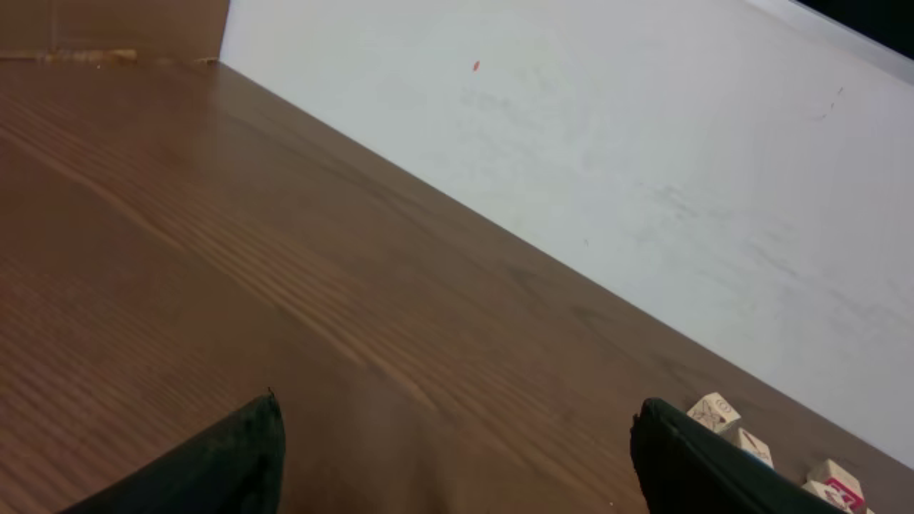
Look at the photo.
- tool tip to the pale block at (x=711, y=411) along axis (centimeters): 26
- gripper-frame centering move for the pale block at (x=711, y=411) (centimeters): 24 to the right, 25 down
